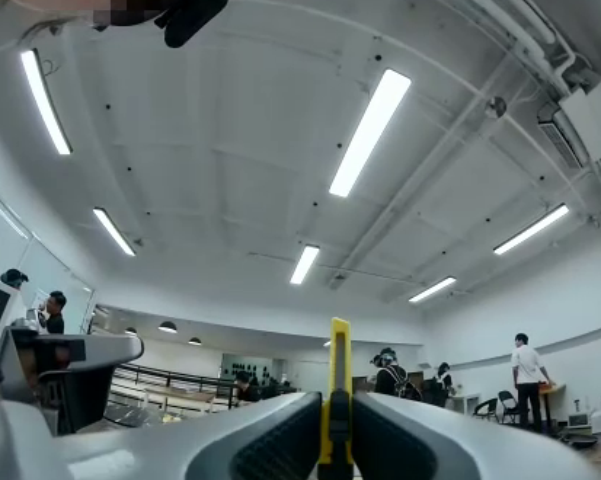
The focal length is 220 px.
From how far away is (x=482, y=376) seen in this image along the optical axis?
3.31 metres

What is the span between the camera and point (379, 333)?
5199 mm

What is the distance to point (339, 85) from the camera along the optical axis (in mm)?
2183

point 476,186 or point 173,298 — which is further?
point 173,298

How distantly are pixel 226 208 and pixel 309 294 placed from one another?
9.123 ft

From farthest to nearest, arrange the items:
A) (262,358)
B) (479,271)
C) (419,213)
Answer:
1. (262,358)
2. (479,271)
3. (419,213)

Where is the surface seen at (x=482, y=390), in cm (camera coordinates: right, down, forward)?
(409.3, 331.4, 315.8)

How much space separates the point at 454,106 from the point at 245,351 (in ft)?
27.15

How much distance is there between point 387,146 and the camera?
2585mm

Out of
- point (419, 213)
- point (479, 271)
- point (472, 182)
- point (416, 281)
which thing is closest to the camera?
point (472, 182)

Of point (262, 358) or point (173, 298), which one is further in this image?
point (262, 358)

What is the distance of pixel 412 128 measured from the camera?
232.6cm

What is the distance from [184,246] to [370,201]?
4.21 m

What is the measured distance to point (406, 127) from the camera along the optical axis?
2338 mm

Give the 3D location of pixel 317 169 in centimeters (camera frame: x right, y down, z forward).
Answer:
(23.0, -100.1, 310.1)

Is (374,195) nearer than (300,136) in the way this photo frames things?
No

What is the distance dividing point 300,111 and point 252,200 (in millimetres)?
1704

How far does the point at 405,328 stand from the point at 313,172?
5011 millimetres

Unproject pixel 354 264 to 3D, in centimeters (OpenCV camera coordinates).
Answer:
(114.2, 49.7, 455.2)

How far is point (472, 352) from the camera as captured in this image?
3753 millimetres

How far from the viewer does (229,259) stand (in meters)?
5.22

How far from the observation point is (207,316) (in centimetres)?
443.2

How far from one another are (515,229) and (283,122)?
4207 mm
